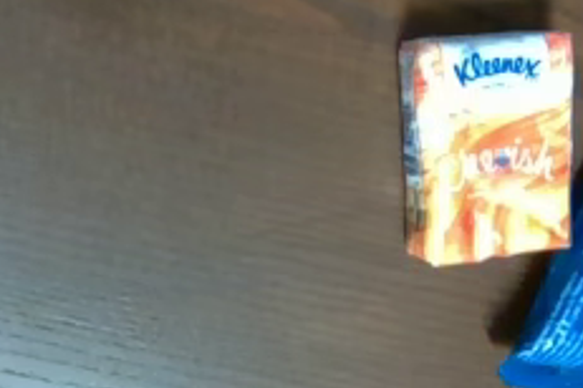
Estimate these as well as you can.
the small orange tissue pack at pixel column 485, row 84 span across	55 mm
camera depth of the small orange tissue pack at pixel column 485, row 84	261 mm
